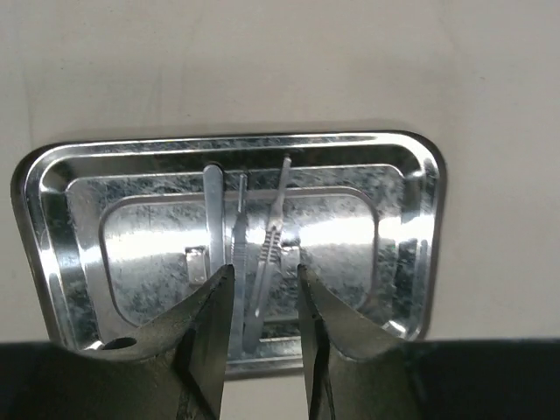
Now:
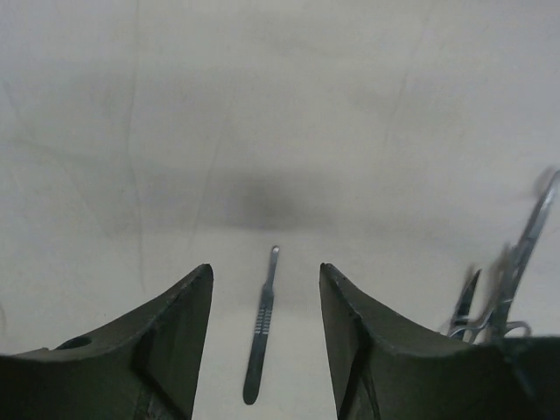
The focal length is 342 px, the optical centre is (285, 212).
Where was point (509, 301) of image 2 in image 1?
out of view
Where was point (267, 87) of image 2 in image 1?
out of view
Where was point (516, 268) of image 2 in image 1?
out of view
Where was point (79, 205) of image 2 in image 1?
out of view
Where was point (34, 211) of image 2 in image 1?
out of view
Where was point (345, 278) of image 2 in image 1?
on the gripper
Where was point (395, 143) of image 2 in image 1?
out of view
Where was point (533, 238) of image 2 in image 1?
out of view
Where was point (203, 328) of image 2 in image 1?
on the gripper
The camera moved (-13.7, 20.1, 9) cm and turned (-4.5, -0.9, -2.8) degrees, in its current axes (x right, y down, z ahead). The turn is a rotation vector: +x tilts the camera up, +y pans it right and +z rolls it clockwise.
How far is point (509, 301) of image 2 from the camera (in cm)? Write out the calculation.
Match in image 1: out of view, so can't triangulate
Depth by eye ≈ 22.9 cm
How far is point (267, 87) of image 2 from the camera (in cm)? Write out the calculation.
Match in image 1: out of view, so can't triangulate
Depth by eye ≈ 17.4 cm
